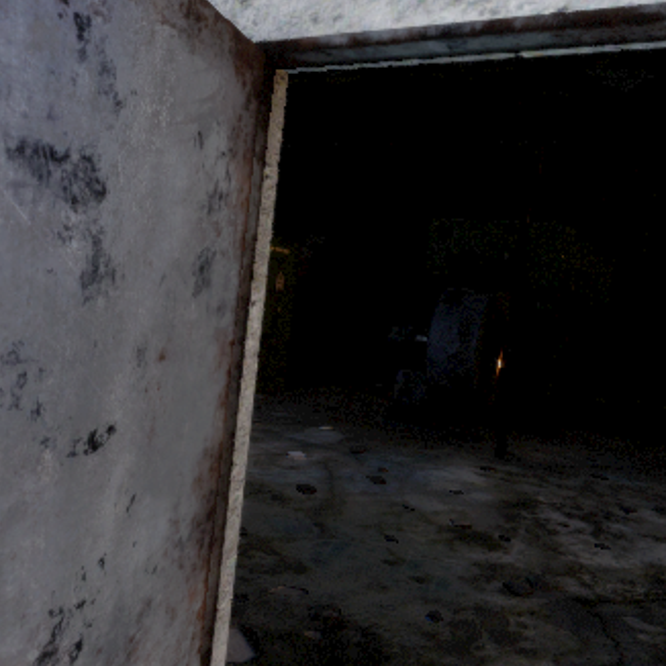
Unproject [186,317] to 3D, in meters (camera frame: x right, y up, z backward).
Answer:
(-0.29, 0.04, -1.36)

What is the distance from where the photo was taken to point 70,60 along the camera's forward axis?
971mm

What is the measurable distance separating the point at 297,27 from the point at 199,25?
30 centimetres

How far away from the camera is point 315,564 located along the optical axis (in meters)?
4.05

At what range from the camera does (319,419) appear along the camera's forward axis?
8.71 m

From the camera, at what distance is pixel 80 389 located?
1.09m

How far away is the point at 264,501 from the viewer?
5.16 meters

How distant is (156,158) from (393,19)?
60 centimetres

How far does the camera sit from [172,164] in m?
1.24

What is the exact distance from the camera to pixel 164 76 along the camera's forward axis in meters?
1.18

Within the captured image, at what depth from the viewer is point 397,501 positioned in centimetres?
546

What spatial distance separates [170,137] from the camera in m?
1.22

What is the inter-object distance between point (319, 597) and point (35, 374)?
2982 mm

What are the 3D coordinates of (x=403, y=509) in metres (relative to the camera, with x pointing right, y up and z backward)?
(0.58, -1.39, -5.26)

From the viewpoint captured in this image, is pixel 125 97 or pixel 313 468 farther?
pixel 313 468

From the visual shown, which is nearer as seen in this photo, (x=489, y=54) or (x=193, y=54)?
(x=193, y=54)

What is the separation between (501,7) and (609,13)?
21 cm

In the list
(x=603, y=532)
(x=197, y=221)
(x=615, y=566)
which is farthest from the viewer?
(x=603, y=532)

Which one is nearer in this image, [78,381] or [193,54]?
[78,381]

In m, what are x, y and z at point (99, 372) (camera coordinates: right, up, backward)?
(-0.39, -0.06, -1.13)

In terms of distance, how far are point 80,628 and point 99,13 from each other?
1.01m

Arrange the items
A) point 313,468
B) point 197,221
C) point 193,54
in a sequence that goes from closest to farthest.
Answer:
point 193,54, point 197,221, point 313,468

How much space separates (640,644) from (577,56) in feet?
39.3
